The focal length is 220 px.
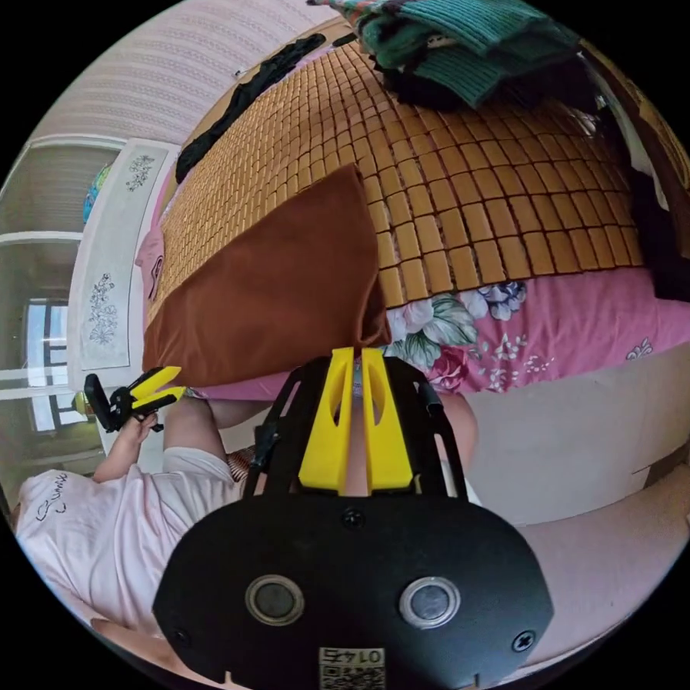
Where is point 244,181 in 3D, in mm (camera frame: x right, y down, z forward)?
(-195, -309, 317)

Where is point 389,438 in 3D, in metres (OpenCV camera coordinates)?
(0.015, 0.032, 0.068)

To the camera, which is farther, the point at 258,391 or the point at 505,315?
the point at 258,391

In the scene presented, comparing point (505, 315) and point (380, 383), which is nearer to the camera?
point (380, 383)

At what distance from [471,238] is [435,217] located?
0.038 metres

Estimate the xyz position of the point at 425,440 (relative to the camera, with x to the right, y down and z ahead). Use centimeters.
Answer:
(2.8, 3.3, 6.7)

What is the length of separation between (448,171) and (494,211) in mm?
57

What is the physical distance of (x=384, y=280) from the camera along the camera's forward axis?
179 millimetres

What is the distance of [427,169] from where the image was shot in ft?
0.491

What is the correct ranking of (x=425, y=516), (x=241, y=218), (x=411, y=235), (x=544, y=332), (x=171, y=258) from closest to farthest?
(x=425, y=516) < (x=544, y=332) < (x=411, y=235) < (x=241, y=218) < (x=171, y=258)

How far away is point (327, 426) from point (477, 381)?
143mm

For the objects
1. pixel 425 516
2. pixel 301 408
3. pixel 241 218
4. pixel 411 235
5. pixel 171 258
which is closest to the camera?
pixel 425 516

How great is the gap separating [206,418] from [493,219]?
705mm

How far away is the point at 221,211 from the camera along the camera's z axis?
14.26 inches

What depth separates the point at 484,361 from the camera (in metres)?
0.145

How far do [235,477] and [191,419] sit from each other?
218 millimetres

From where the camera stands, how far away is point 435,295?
0.524 feet

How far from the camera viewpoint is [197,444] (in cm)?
41.1

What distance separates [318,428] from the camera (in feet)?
0.240

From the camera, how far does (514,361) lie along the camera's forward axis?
132 mm

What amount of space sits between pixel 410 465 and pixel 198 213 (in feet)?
2.232

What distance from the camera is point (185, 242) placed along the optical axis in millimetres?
463

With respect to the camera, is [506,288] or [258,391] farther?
[258,391]
